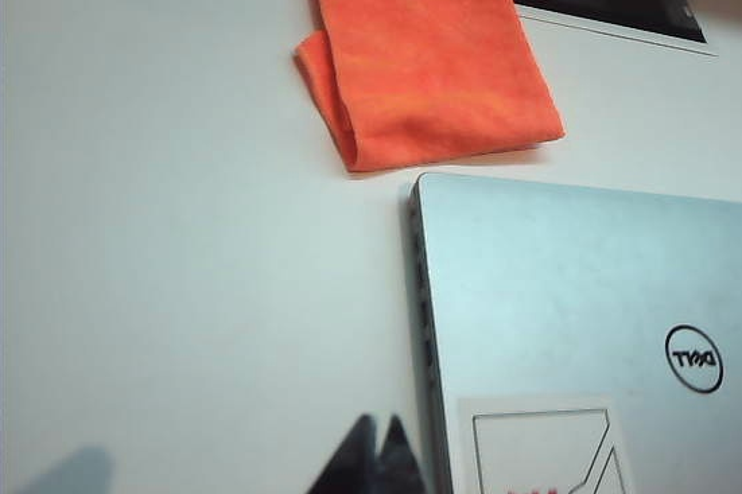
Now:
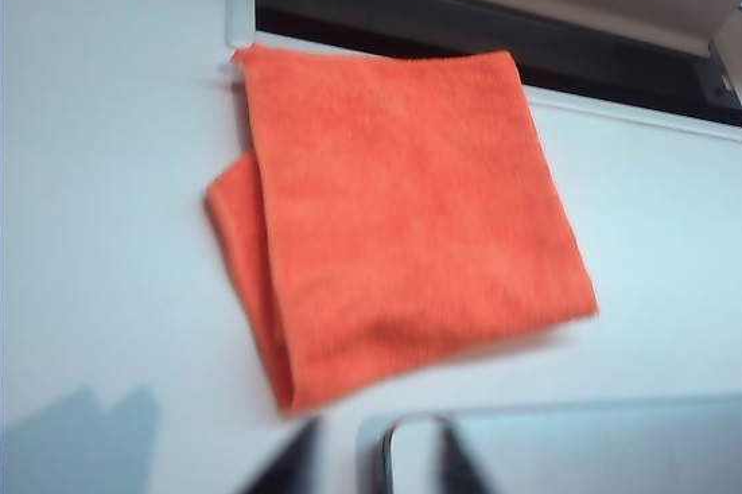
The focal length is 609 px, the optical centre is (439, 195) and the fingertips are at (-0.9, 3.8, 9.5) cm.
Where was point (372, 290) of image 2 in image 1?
[404, 105]
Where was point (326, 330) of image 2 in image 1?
[376, 120]
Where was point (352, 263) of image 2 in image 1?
[391, 92]
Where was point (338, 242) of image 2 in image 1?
[381, 81]
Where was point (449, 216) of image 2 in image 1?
[457, 73]
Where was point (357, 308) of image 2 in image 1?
[395, 111]
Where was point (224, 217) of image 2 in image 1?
[307, 64]
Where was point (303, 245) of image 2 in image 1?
[358, 80]
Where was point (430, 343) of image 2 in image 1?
[443, 140]
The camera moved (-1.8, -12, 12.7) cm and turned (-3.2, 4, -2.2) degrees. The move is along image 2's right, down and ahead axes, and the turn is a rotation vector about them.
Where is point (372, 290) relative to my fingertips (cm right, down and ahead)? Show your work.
Same point in image 1: (404, 105)
Lens distortion: small
Without the rotation = (404, 105) rotated by (3.2, -4, 2.2) degrees = (365, 67)
Shift in y = 67 - 290 = -223 px
Pixels from centre = 67 - 195 = -128 px
Depth = (focal length * move down - pixels from centre * move ahead) / shift = (609 * (-12) - (-128) * 12.7) / (-223) = (-7308 - (-1625.6)) / (-223) = -5682.4 / (-223) = 25.5 cm
Right of the camera = (x - centre x) * depth / focal length = (372 - 439) * 25.5 / 609 = -2.8 cm
Down from the camera = (y - centre y) * depth / focal length = (290 - 195) * 25.5 / 609 = 4.0 cm
From the fingertips = (right, down, depth) - fingertips = (-2.8, 4.0, 25.5) - (-0.9, 3.8, 9.5) = (-1.9, 0.2, 16.0) cm
Between the fingers? no
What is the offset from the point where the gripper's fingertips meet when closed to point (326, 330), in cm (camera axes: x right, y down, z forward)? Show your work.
Same point in image 1: (376, 120)
Lens distortion: small
Without the rotation = (376, 120) rotated by (3.2, -4, 2.2) degrees = (336, 81)
Shift in y = 81 - 330 = -249 px
Pixels from centre = 81 - 195 = -114 px
Depth = (focal length * move down - pixels from centre * move ahead) / shift = (609 * (-12) - (-114) * 12.7) / (-249) = (-7308 - (-1447.8)) / (-249) = -5860.2 / (-249) = 23.5 cm
Right of the camera = (x - centre x) * depth / focal length = (326 - 439) * 23.5 / 609 = -4.4 cm
Down from the camera = (y - centre y) * depth / focal length = (330 - 195) * 23.5 / 609 = 5.2 cm
From the fingertips = (right, down, depth) - fingertips = (-4.4, 5.2, 23.5) - (-0.9, 3.8, 9.5) = (-3.5, 1.4, 14.0) cm
Between the fingers? no
